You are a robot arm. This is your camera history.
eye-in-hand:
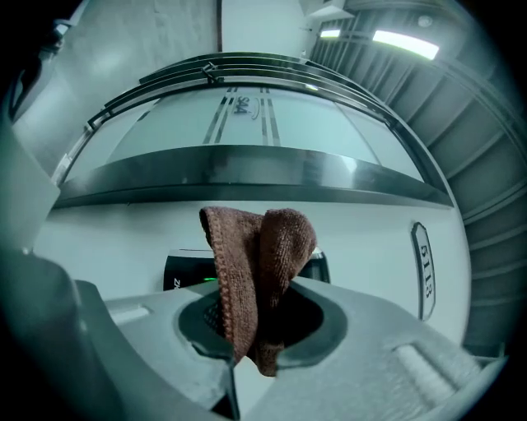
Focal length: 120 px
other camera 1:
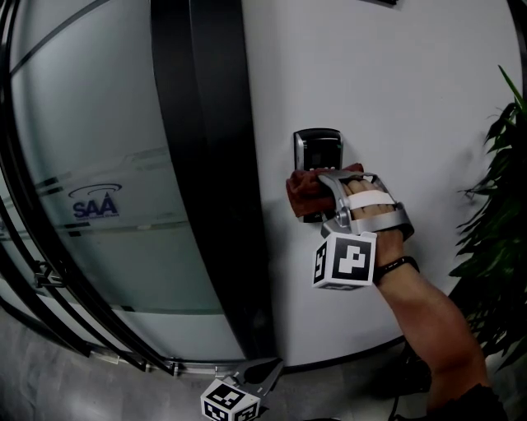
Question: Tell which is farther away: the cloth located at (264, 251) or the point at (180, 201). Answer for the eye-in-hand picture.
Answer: The point at (180, 201)

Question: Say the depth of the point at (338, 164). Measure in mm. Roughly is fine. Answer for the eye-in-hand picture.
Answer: 203 millimeters

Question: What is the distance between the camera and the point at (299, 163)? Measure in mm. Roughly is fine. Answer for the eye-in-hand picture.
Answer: 187 millimeters

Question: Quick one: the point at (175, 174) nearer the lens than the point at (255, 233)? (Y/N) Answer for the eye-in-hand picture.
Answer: N

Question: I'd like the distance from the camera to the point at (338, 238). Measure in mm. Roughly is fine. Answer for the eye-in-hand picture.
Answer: 187 millimeters

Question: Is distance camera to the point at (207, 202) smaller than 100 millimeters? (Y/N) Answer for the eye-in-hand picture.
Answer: N

